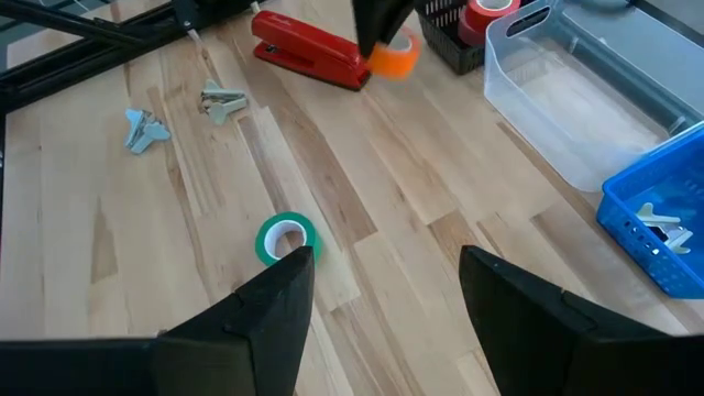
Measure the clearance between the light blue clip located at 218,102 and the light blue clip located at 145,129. 5.7 cm
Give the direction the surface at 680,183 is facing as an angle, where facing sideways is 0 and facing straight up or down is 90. 87 deg
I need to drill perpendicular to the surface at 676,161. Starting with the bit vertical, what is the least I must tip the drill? 78 deg
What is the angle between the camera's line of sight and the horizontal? 61 deg
